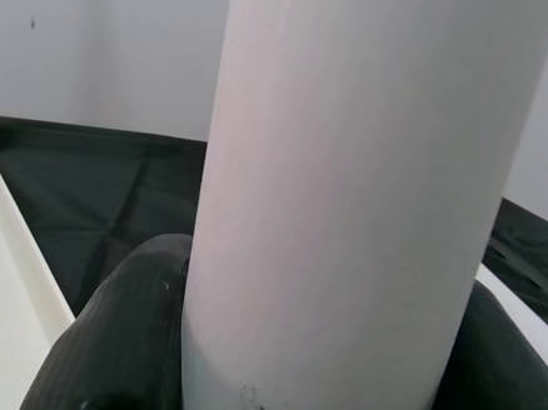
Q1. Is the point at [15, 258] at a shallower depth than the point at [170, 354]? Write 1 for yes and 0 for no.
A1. 0

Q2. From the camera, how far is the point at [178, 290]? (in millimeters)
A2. About 67 mm.

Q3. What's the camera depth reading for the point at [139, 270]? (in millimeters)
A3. About 68 mm.

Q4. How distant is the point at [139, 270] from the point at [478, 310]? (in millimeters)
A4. About 45 mm.

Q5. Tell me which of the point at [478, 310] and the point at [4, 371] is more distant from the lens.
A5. The point at [4, 371].

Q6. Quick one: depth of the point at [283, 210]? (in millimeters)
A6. About 54 mm.

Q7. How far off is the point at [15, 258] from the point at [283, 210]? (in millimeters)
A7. About 260 mm.

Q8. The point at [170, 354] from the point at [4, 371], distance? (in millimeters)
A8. About 174 mm.

